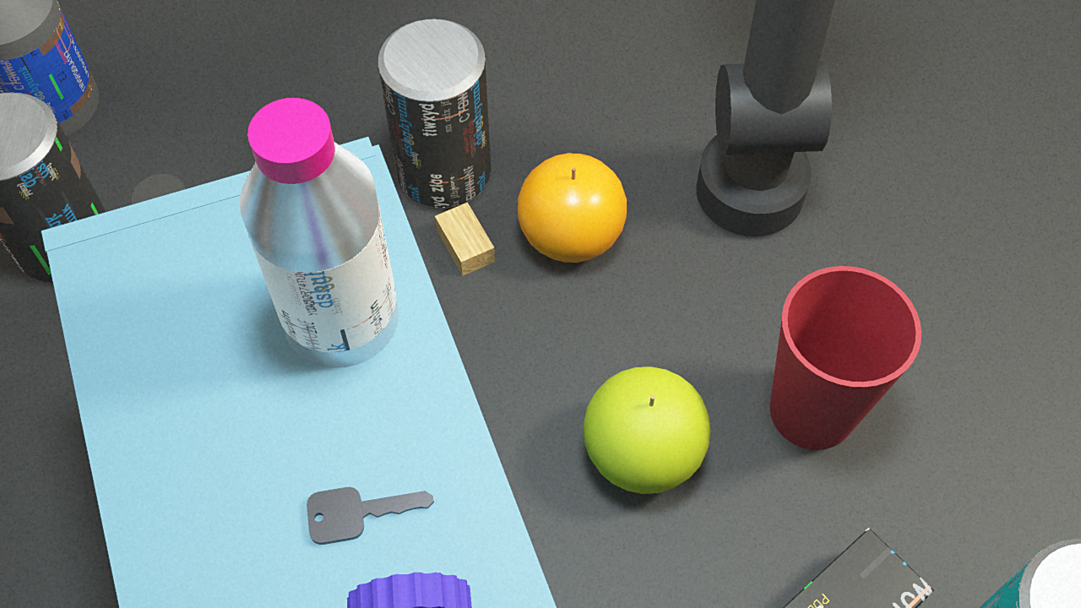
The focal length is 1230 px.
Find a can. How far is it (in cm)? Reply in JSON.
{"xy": [437, 111], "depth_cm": 74.9}
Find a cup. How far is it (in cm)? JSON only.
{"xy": [842, 344], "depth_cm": 74.3}
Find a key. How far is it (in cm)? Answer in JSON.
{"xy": [352, 512], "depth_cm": 51.8}
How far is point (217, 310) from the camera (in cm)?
57.1
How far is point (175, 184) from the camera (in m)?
0.69
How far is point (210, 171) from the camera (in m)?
0.86
